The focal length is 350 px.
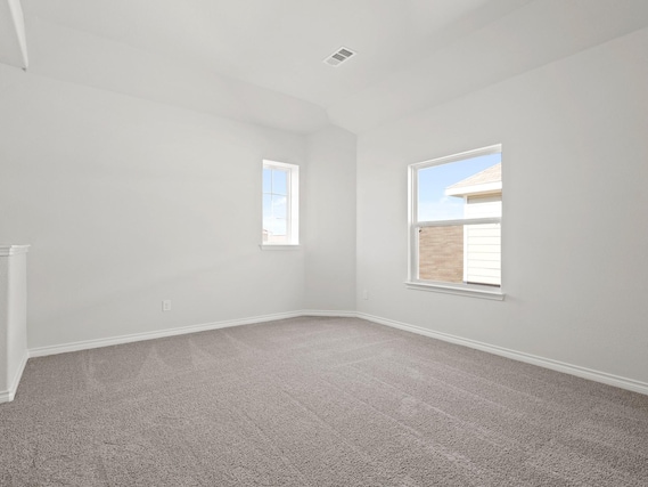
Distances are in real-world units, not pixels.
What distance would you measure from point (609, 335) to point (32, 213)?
194 inches

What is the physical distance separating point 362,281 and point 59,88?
12.7 feet

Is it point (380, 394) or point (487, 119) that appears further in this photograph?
point (487, 119)

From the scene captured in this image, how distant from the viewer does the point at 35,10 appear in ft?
9.23

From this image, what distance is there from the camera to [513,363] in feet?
9.73

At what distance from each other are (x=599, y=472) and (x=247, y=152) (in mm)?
4401

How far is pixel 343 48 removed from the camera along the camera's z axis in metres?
3.24

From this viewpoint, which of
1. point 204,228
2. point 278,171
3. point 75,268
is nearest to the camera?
point 75,268

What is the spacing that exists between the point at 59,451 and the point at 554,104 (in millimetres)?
4033

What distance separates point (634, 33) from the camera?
2374 millimetres

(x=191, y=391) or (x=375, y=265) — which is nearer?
(x=191, y=391)

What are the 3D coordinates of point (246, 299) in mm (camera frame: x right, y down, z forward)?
(-1001, 727, 4551)

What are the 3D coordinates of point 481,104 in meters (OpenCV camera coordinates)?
(1.55, -1.37, 3.34)

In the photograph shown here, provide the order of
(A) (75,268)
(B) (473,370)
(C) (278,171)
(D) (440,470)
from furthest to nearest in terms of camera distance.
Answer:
(C) (278,171) → (A) (75,268) → (B) (473,370) → (D) (440,470)

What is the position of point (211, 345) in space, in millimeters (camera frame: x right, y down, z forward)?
(-1155, 1045, 3615)

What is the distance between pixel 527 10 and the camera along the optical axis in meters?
2.56

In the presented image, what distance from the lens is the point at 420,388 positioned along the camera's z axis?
97.3 inches

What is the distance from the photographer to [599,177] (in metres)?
2.55

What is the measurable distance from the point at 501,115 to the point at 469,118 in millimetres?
335

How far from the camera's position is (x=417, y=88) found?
368 centimetres

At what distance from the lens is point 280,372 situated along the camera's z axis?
2822 mm

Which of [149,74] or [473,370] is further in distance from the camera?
[149,74]

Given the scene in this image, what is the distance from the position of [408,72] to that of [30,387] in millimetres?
4210
